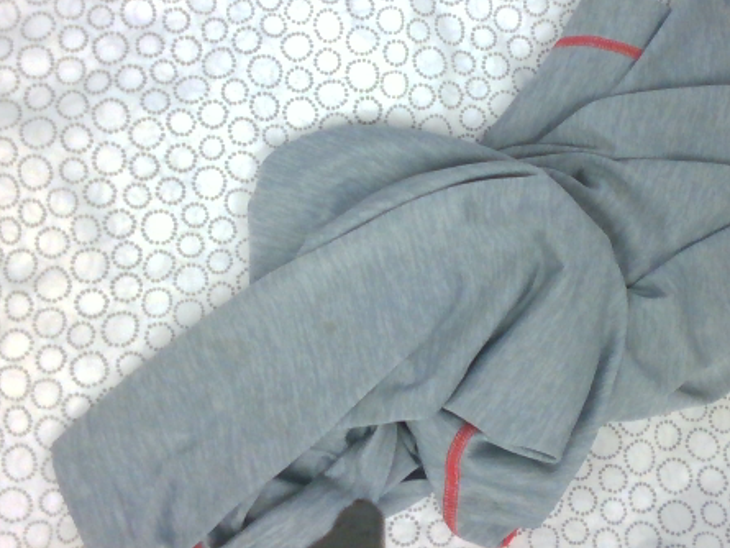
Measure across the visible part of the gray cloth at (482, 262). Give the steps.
Actual size: about 16.8 cm
Edges: (415, 132), (584, 458)
Size in the image = sqrt((584 - 415)^2 + (458 - 132)^2) = 367 px
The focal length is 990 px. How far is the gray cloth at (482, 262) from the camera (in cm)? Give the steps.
Depth = focal length * actual size / size in the image = 990 * 16.8 / 367 = 45.3 cm
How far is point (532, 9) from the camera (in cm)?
49.9
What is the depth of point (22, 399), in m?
0.464
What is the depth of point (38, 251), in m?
0.471
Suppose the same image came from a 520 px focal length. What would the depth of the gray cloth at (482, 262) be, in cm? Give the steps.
Depth = focal length * actual size / size in the image = 520 * 16.8 / 367 = 23.8 cm
